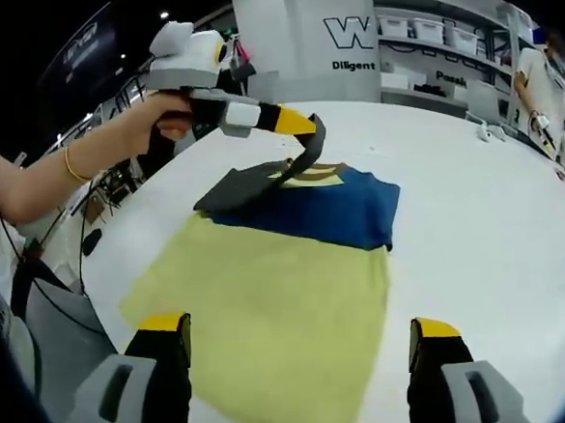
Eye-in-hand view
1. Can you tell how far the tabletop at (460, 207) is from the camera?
roughly 24.9 centimetres
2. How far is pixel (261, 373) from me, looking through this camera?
roughly 15.1 centimetres
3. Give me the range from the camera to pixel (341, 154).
roughly 44.1 centimetres
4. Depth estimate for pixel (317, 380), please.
roughly 13.6 centimetres
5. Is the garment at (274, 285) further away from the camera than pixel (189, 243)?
no
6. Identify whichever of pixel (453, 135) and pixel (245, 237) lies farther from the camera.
pixel (453, 135)
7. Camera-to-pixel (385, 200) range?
roughly 27.7 centimetres
